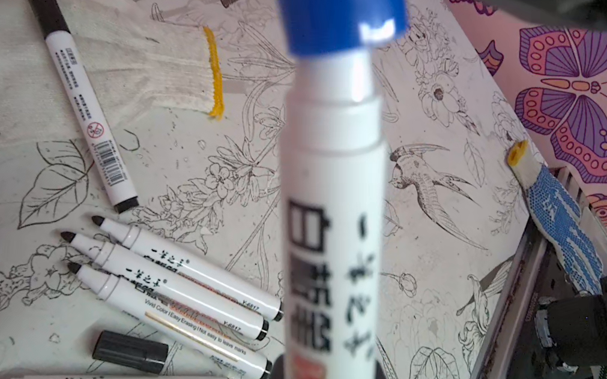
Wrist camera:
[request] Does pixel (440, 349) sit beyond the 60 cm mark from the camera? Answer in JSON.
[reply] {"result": false}
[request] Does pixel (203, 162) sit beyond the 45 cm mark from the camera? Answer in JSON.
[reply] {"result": false}
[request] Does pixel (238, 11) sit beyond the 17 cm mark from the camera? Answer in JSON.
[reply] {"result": true}
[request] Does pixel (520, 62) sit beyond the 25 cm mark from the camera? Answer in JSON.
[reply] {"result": true}
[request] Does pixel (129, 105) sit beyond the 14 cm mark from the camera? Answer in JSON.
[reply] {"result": true}
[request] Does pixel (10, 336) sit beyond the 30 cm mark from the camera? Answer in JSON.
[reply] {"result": false}
